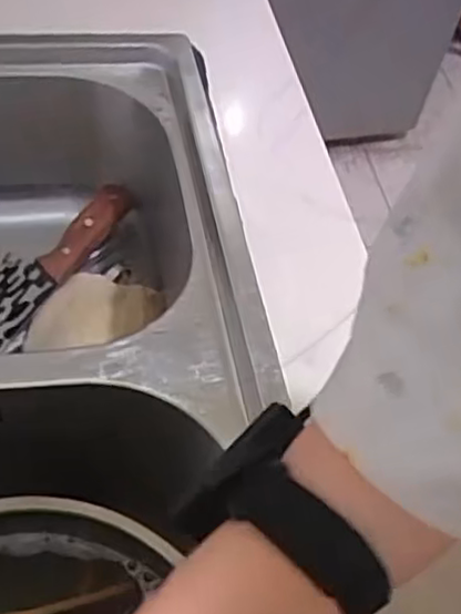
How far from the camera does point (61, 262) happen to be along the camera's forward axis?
25.47 inches

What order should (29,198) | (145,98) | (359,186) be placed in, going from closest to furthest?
(145,98), (29,198), (359,186)

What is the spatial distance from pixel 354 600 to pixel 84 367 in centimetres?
24.1

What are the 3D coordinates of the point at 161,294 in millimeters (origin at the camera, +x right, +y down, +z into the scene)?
(-62, -11, 673)

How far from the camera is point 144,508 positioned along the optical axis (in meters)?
0.47

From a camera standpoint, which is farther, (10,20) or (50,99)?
(10,20)

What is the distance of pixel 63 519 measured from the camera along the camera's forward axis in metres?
0.49

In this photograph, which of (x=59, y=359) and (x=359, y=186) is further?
(x=359, y=186)

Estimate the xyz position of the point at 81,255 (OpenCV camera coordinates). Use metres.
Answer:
(-0.131, -0.045, 0.658)

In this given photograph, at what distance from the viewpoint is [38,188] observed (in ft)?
2.33

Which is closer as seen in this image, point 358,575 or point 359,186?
point 358,575

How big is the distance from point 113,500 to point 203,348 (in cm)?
11.4

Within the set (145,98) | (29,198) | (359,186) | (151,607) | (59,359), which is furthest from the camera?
(359,186)

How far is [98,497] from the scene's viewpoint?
0.48 metres

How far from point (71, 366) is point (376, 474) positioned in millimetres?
252

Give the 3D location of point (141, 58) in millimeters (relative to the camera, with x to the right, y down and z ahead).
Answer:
(-77, -211, 649)

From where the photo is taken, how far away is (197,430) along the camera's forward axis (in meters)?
0.46

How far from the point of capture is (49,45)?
0.63 meters

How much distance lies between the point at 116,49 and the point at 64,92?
57mm

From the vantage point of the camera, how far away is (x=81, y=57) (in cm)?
63.3

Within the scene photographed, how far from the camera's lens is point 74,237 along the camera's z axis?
0.66 meters

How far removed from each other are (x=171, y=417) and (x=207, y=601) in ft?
0.71

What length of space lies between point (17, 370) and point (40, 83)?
290 millimetres
